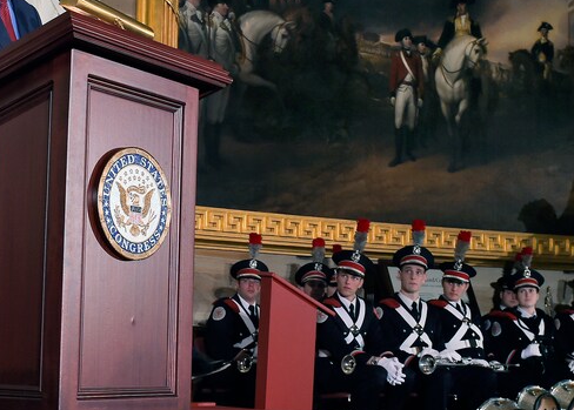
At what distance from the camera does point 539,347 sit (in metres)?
9.22

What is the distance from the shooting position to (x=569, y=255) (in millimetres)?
10898

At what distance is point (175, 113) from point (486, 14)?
8.47 meters

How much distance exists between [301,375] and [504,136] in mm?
5023

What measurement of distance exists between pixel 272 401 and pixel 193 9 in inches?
160

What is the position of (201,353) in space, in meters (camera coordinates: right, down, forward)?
(-0.63, 1.09, 8.04)

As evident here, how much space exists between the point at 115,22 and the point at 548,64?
29.6 ft

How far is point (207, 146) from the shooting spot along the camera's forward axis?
917 cm

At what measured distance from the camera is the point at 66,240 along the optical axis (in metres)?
2.56

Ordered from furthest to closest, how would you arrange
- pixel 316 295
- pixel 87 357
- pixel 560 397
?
pixel 316 295 → pixel 560 397 → pixel 87 357

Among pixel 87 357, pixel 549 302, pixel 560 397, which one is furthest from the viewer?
pixel 549 302

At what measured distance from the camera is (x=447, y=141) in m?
10.5

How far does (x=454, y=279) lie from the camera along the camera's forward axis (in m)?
9.19

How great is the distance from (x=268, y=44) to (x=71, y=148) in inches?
281

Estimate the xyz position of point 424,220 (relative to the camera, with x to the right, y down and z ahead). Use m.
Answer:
(1.28, 0.14, 10.22)

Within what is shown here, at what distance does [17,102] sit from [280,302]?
3.81 m

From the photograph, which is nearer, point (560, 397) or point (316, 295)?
point (560, 397)

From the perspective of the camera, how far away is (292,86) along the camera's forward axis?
9.69 meters

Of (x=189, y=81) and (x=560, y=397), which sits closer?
(x=189, y=81)

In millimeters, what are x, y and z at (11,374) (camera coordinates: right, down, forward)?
(-674, 414, 2675)

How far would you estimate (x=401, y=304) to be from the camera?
882cm

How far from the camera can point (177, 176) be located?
2.88 metres

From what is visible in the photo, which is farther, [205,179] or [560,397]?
[205,179]
